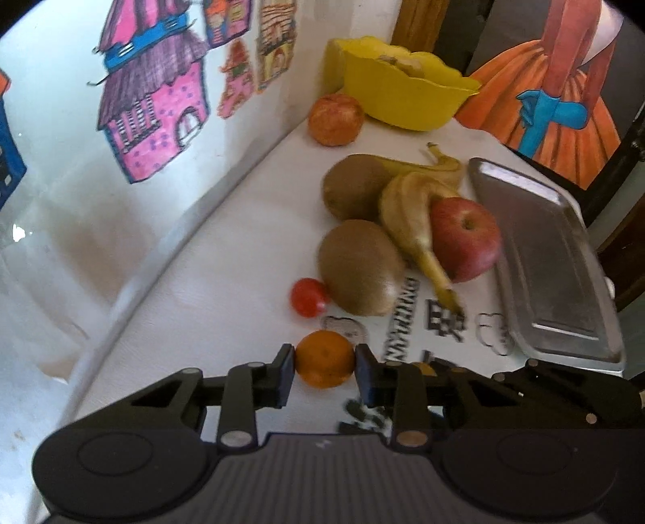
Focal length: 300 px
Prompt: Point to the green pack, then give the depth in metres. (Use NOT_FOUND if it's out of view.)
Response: NOT_FOUND

Prompt: Give me the range from the camera to the counter at (209,306). Use metres. (Use NOT_FOUND if it's out of view.)
Response: 0.185 m.

Prompt: Give the pixel coordinates of a tomato. (Use NOT_FOUND if it's out of view.)
Response: (308,298)

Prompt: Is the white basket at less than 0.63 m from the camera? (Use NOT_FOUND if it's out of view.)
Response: NOT_FOUND

